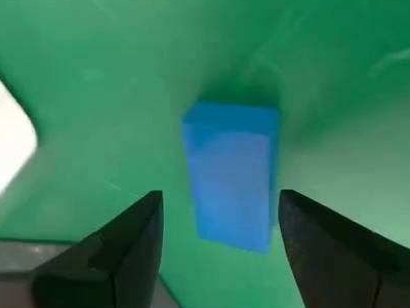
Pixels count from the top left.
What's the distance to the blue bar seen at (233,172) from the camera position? ~0.110m
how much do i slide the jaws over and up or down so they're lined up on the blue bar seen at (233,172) 0.004m to the right and 0.010m up
